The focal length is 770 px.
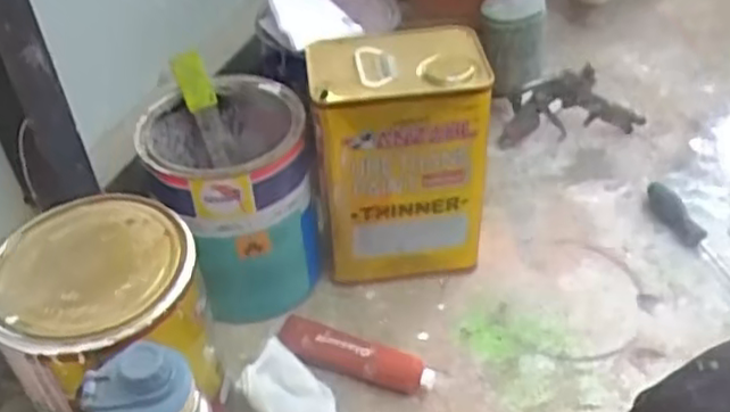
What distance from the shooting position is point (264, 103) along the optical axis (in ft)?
2.514

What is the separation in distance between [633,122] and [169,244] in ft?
2.140

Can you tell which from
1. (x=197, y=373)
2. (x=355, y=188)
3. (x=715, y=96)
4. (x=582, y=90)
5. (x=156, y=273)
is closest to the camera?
(x=156, y=273)

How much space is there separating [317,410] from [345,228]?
18.4 centimetres

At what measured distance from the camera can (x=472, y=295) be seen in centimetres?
82.6

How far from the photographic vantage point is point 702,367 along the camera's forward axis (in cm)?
22.8

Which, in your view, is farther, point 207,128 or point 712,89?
point 712,89

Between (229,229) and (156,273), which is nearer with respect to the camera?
(156,273)

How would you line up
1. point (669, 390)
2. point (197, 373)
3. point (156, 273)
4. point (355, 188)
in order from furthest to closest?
point (355, 188) → point (197, 373) → point (156, 273) → point (669, 390)

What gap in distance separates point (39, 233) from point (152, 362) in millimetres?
188

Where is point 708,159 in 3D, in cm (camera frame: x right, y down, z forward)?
(42.9, -5.7, 95.6)

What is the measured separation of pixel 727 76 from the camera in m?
1.083

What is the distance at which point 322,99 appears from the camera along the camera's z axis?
0.663 metres

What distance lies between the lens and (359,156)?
0.708 metres

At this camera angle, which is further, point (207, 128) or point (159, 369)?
point (207, 128)

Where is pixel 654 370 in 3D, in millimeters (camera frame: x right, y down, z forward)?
(285, 162, 757)

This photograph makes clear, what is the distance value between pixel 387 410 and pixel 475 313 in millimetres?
151

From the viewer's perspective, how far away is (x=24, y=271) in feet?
1.891

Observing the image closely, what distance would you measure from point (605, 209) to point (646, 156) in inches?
4.47

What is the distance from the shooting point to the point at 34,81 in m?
0.640

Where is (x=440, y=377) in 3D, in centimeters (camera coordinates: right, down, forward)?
(7.3, 16.5, 74.1)

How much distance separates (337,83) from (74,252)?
0.263 metres

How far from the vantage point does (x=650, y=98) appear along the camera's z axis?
105.3cm
